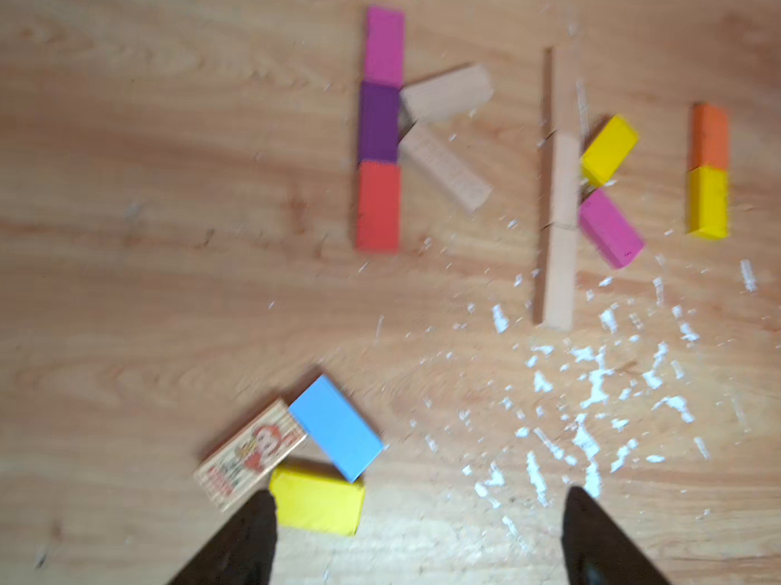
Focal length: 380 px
Operator check: the light blue block at 323,411 left or right of TCP?
a: right
b: left
b
Operator check: the purple block at 604,225 left or right of TCP?
a: right
b: left
a
Operator check: the yellow block at 319,503 left or right of TCP?
a: right
b: left
b
Operator check: the red block at 379,175 left or right of TCP?
a: right
b: left
b
I want to point straight at the red block at 379,175. In my camera view, up or down?
a: up
b: down
a
